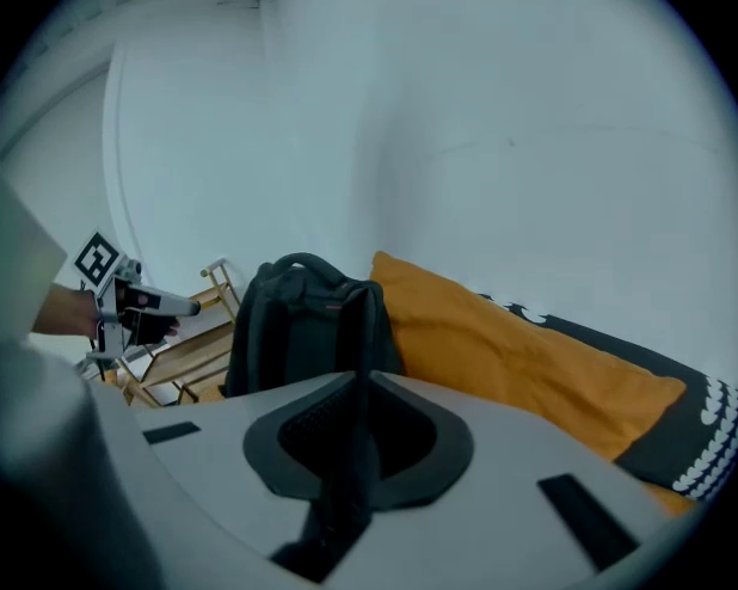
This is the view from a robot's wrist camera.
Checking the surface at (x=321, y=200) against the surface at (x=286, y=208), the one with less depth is the surface at (x=321, y=200).
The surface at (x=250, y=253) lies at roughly 0.834m from the camera.
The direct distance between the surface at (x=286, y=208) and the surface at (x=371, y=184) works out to 0.622m.
